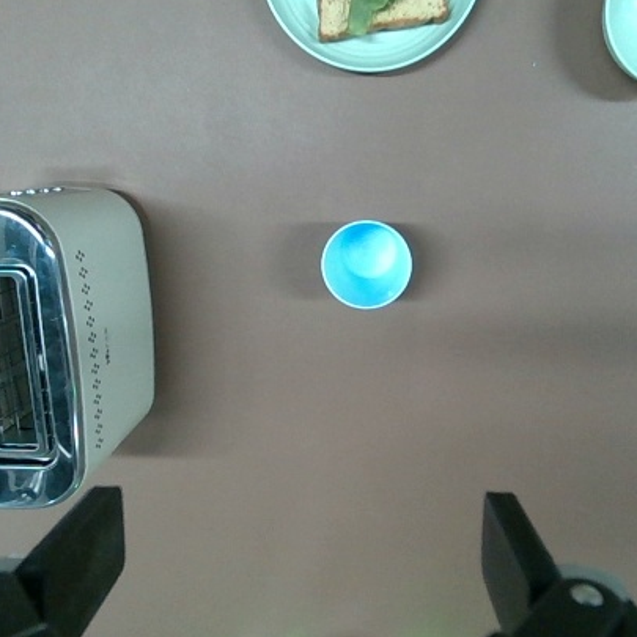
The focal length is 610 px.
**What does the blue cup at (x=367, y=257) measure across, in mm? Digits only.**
83

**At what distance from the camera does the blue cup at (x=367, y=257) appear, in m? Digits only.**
0.598

